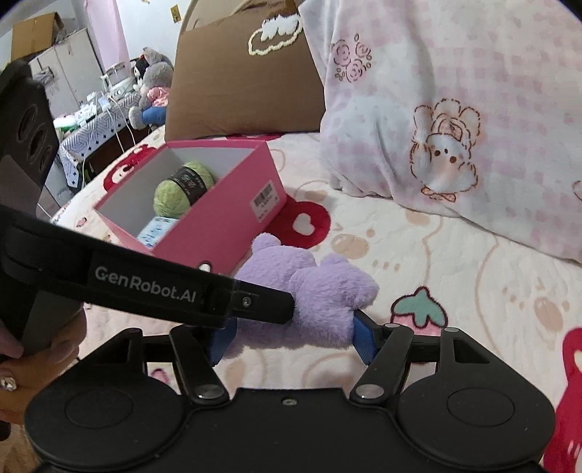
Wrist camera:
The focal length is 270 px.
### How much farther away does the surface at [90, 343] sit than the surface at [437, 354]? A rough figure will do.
Looks like 0.24 metres.

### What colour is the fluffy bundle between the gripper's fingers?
It is a pale purple, like lavender.

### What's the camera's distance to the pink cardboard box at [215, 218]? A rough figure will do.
About 0.31 metres.

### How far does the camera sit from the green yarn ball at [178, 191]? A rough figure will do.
Approximately 0.42 metres.

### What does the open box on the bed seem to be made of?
Cardboard.

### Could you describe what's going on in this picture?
A black gripper is reaching over a bed and has its fingers around a soft, fluffy bundle. An open box with a few items inside sits on the patterned sheet, with cushions behind it. A cluttered corner of the room is visible in the background.

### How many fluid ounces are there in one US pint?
One US pint is 16 US fluid ounces.

